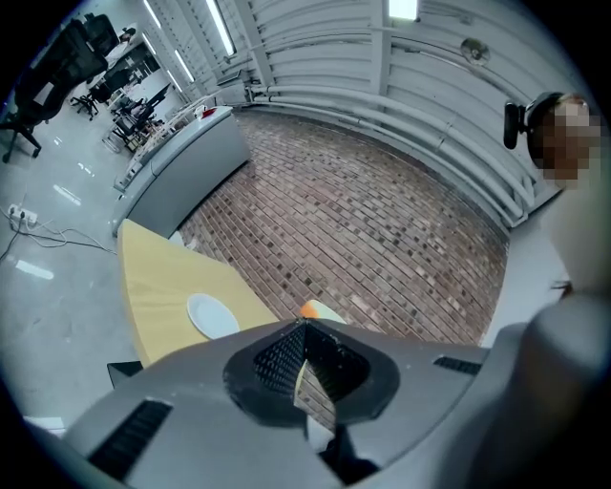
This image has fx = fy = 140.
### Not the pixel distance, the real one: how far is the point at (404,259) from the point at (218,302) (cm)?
104.7 centimetres

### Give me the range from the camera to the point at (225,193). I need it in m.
1.367 metres

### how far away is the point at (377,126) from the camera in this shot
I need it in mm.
1196 millimetres

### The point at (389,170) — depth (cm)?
114.1 centimetres

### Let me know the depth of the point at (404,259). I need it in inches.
33.8 inches

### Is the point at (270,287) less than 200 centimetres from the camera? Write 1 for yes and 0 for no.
1

